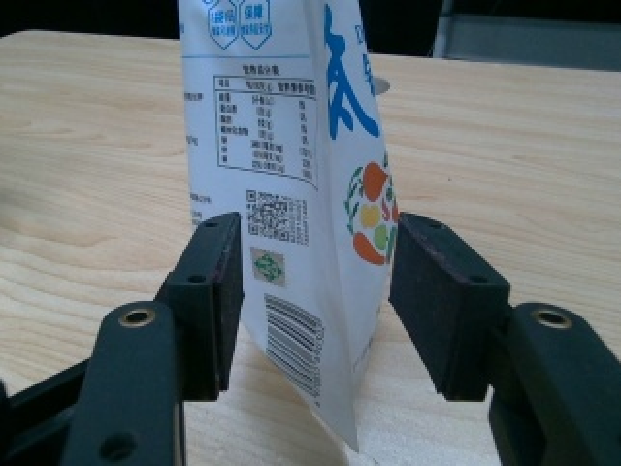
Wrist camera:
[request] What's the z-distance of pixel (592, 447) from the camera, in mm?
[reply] Approximately 48 mm
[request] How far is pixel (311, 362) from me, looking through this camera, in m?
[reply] Approximately 0.136 m
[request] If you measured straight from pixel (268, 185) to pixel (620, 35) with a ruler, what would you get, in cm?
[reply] Approximately 154.7 cm
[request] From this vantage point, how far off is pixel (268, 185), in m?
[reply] Approximately 0.121 m
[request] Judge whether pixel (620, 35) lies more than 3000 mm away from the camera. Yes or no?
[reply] No
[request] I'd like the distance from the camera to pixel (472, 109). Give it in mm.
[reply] Approximately 337 mm
